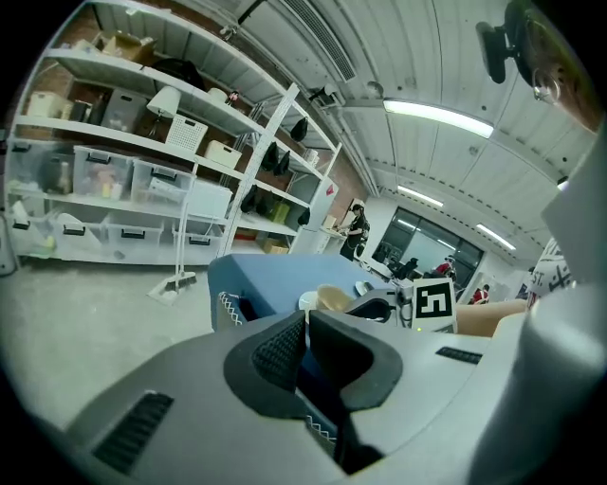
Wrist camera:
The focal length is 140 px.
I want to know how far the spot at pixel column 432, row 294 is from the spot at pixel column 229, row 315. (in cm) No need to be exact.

29 centimetres

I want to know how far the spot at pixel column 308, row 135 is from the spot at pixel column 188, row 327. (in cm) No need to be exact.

228 centimetres

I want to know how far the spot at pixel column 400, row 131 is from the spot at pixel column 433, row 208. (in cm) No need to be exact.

344 centimetres

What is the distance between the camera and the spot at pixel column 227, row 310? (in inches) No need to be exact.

7 inches

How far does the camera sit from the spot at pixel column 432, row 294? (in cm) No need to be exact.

16 centimetres

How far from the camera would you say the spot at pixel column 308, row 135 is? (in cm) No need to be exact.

160 centimetres

